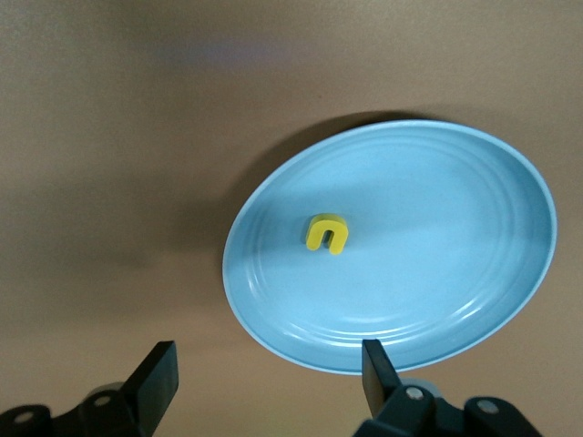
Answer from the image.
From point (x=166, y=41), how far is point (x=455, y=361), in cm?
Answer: 32.0 centimeters.
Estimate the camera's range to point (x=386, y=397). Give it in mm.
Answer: 114 millimeters.
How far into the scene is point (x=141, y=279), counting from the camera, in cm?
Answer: 24.3 centimeters.
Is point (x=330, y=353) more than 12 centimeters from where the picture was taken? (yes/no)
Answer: Yes.
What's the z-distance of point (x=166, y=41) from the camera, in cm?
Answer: 16.3 centimeters.
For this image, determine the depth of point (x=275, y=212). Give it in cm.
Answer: 20.9 centimeters.
